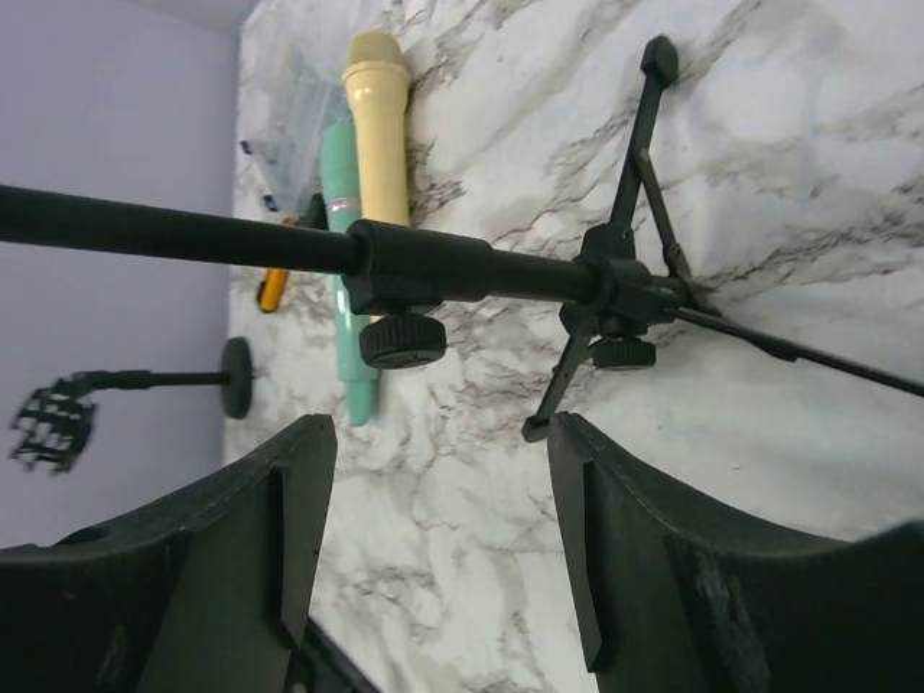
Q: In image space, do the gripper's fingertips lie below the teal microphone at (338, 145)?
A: Yes
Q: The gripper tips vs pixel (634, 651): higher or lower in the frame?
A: Higher
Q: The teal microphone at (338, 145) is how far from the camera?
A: Around 43.2cm
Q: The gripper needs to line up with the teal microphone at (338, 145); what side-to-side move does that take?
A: 8.9cm left
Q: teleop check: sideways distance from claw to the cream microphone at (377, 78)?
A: 5.3cm left
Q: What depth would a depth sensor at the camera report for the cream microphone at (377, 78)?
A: Around 39.5cm
